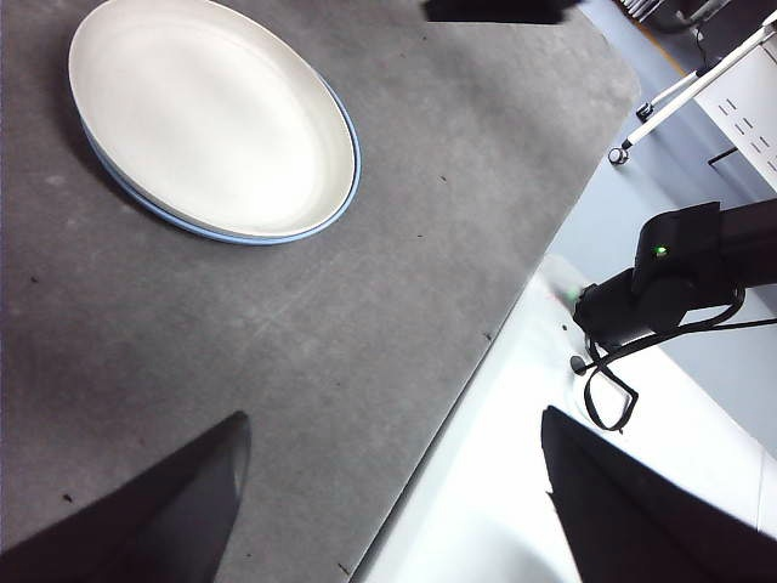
In this image, is the white plate at (214, 122) less than 20 centimeters from the tips of the fingers? Return JSON. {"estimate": false}
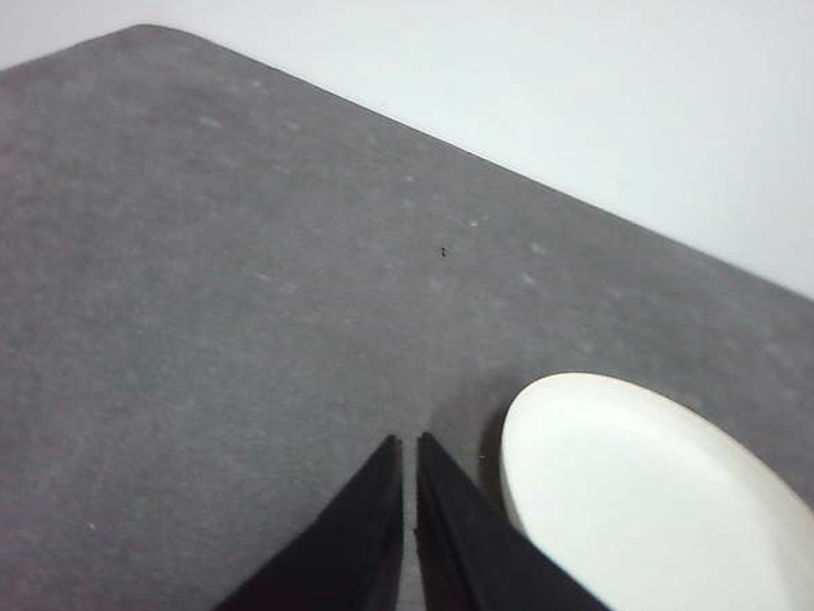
In this image, is the white plate at (661, 514) less than 40 centimeters from the tips of the fingers? Return JSON. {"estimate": true}
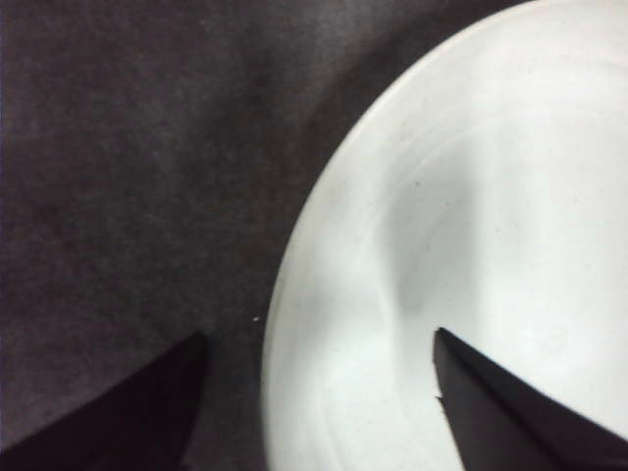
In this image, is the white plate at (467, 211) less than 4 centimeters from the tips of the fingers? Return JSON. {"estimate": false}
